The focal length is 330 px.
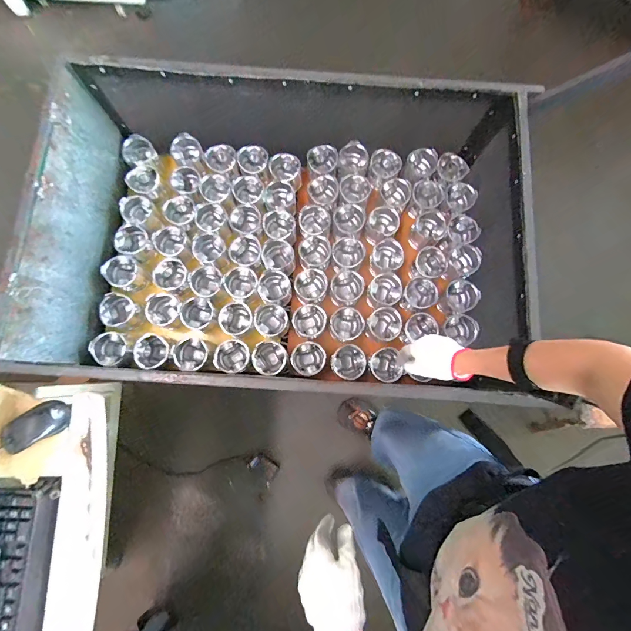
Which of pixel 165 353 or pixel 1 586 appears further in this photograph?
pixel 165 353

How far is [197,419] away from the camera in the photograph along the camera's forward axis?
127.1cm

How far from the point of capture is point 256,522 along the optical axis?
4.022 ft

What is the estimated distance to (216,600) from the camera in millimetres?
1157

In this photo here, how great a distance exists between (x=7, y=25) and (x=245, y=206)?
1659 millimetres

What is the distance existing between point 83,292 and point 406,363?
831 millimetres

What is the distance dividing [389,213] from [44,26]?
182.5cm

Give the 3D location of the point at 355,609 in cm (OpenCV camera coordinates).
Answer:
(4.8, 35.5, 40.2)

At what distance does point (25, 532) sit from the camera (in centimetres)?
57.6

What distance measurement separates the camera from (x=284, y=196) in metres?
1.007

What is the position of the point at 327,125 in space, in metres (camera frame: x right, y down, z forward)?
(0.033, -0.526, 0.921)

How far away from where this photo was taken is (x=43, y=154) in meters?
0.734

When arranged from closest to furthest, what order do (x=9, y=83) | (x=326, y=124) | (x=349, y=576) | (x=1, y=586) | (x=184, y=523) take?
(x=349, y=576)
(x=1, y=586)
(x=326, y=124)
(x=184, y=523)
(x=9, y=83)

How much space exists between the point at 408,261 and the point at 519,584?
0.861 metres

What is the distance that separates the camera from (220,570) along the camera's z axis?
1.187 m

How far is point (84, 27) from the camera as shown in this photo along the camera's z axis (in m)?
1.515

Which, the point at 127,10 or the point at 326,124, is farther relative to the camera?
the point at 127,10

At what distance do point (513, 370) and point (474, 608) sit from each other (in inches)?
11.94

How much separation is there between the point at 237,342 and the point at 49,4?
192.1 centimetres

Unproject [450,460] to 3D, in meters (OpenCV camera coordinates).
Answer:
(0.213, 0.229, 0.527)

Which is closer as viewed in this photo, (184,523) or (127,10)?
(184,523)

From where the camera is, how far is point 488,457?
47.7 cm

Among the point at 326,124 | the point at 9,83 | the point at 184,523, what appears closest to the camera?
the point at 326,124
